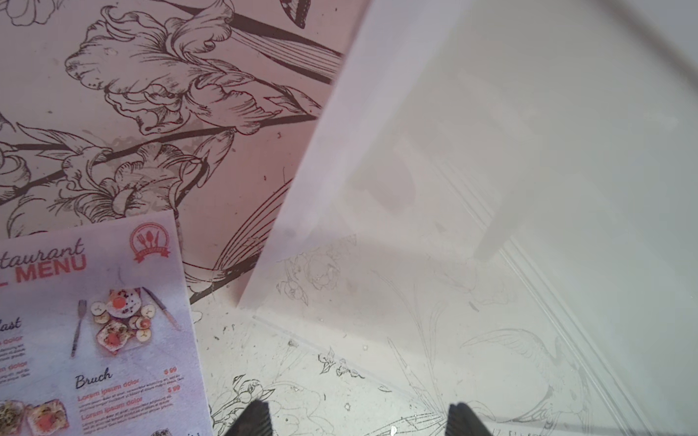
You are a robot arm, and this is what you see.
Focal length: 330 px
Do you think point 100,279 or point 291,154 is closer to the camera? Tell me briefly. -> Looks like point 100,279.
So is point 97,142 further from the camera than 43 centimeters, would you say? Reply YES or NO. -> NO
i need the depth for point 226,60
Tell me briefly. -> Roughly 23.5 centimeters.
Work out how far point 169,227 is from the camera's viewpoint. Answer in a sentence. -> The camera is 20.6 centimeters from point 169,227.
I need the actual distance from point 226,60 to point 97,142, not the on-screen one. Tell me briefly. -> Straight line: 9.4 centimeters.
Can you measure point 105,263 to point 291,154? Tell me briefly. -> About 12.6 centimeters, straight-line.
